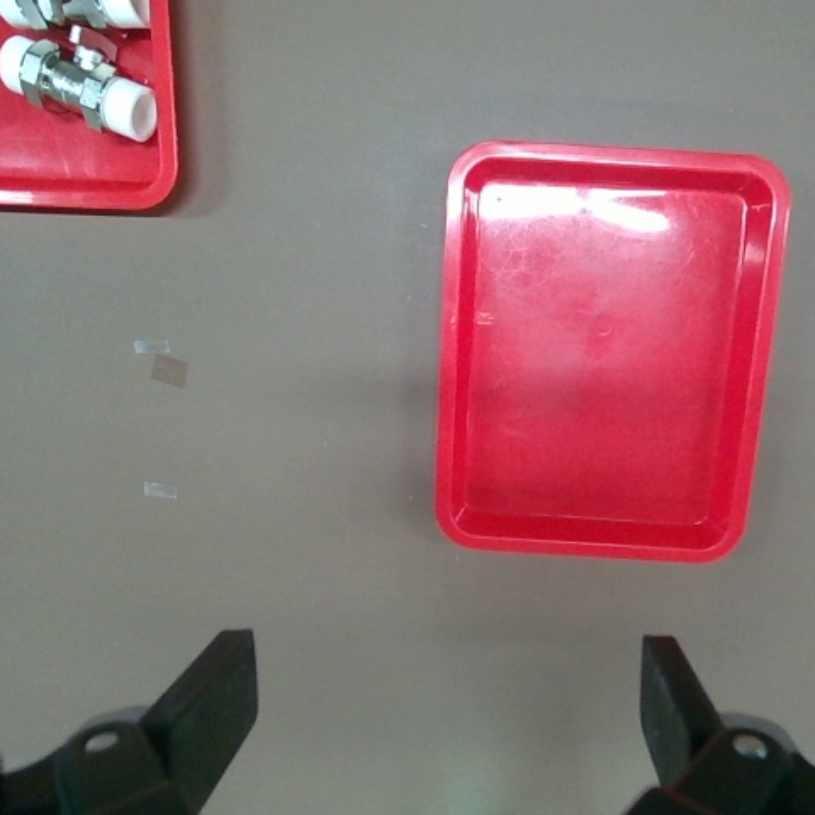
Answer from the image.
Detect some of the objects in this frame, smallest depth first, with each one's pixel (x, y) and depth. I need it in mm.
- red plastic tray: [608, 313], 548 mm
- clear tape piece: [141, 347], 568 mm
- clear tape piece: [163, 491], 596 mm

